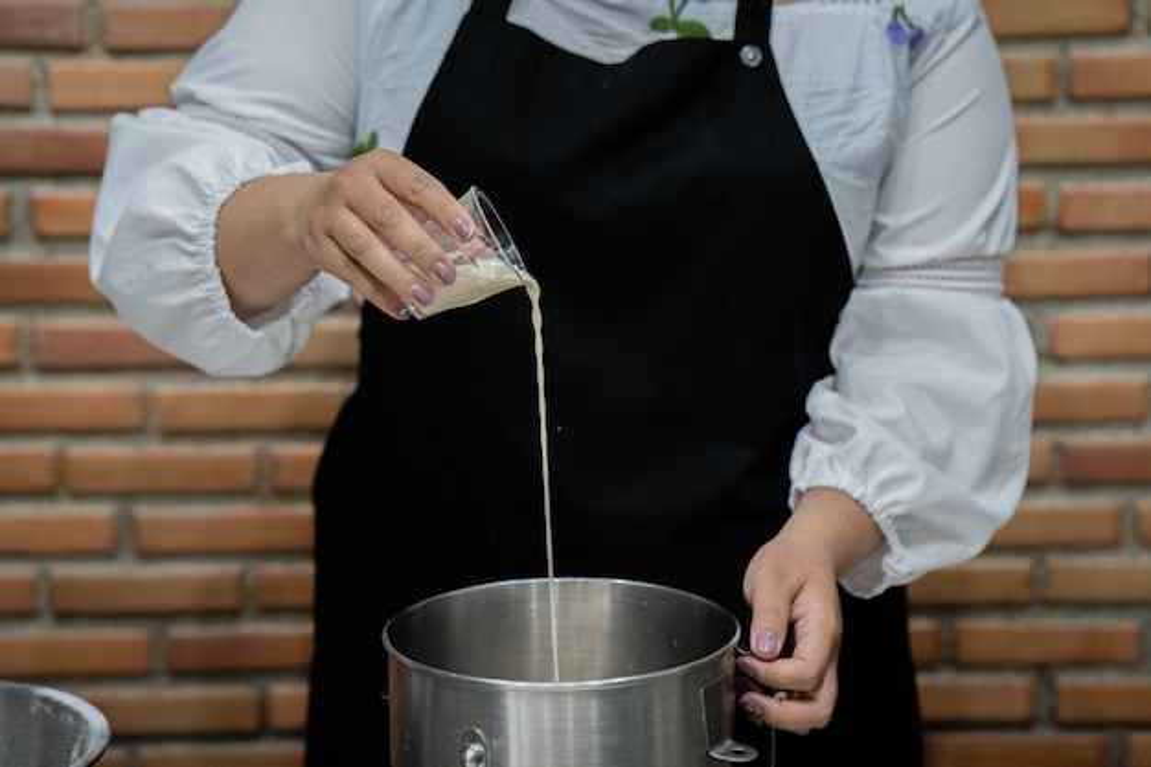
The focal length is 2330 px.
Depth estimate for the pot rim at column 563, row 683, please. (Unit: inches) 52.0 in
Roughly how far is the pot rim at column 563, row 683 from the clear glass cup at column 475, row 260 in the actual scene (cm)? 28.3 cm
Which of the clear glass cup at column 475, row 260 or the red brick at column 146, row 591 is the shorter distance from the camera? The clear glass cup
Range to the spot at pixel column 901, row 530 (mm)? 1810 mm
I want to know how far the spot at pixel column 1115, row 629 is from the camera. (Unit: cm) 239.5 cm
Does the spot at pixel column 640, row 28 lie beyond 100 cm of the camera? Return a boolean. True
